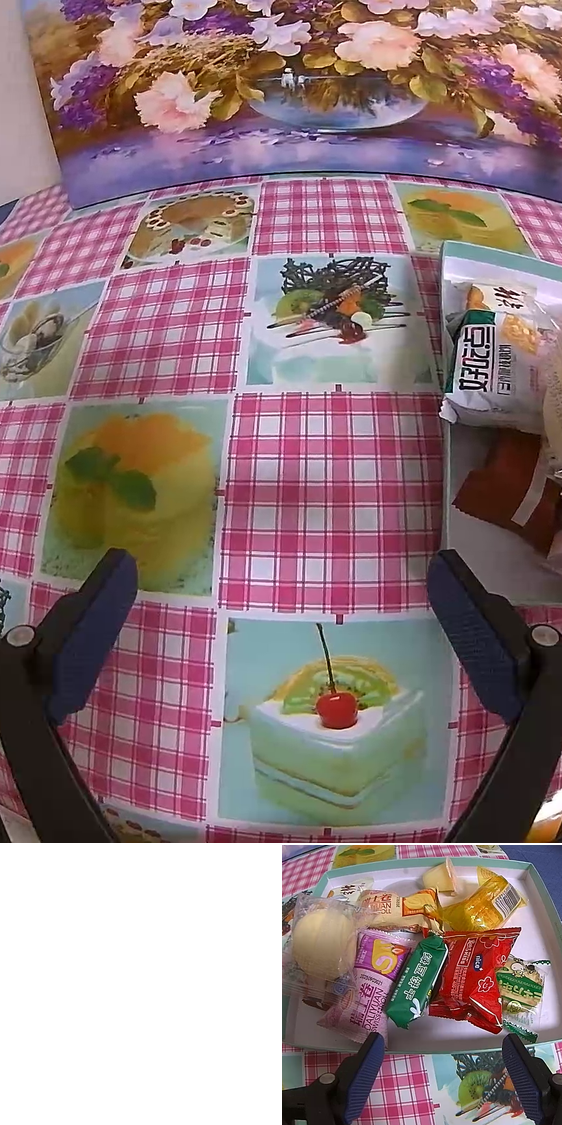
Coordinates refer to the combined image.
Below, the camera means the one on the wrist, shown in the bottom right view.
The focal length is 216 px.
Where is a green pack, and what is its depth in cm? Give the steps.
Location: (417, 983)
Opposite edges: (397, 1026), (439, 935)
Apparent size = √((439 - 397)² + (1026 - 935)²) = 100 px
True size ≈ 7.9 cm
Depth = focal length × true size / apparent size = 216 × 7.9 / 100 = 17.1 cm
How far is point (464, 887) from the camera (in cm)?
26.4
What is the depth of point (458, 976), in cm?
15.5
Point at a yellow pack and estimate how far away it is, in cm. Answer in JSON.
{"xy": [483, 906], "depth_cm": 19.3}
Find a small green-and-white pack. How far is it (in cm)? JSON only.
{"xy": [519, 990], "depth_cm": 18.2}
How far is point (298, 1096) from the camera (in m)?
0.063
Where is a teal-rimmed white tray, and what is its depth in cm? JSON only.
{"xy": [561, 944], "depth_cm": 20.7}
